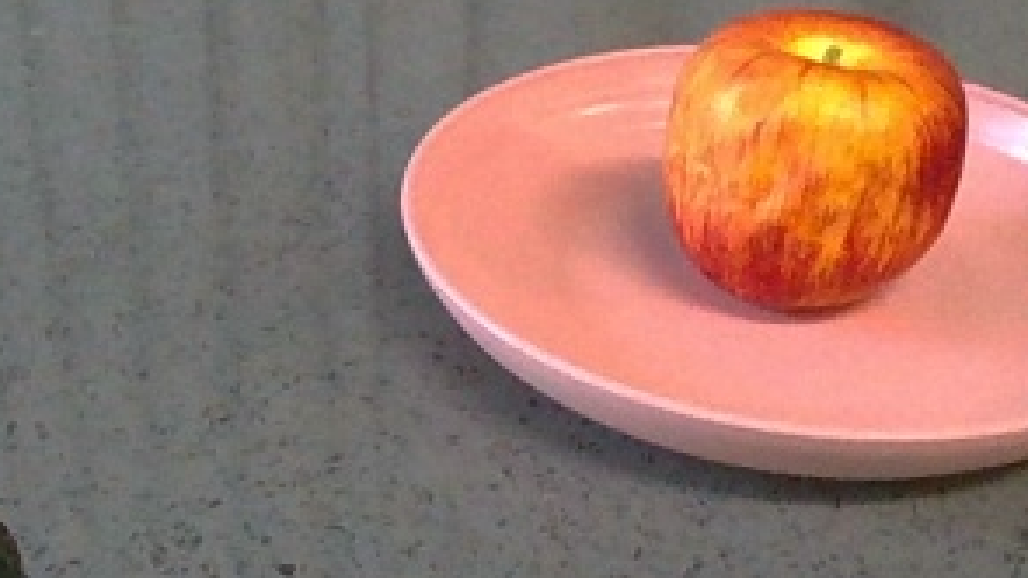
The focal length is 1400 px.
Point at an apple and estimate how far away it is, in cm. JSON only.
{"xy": [817, 127], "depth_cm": 30.1}
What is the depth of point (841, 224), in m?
0.305
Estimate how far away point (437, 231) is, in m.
0.335
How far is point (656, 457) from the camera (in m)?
0.296
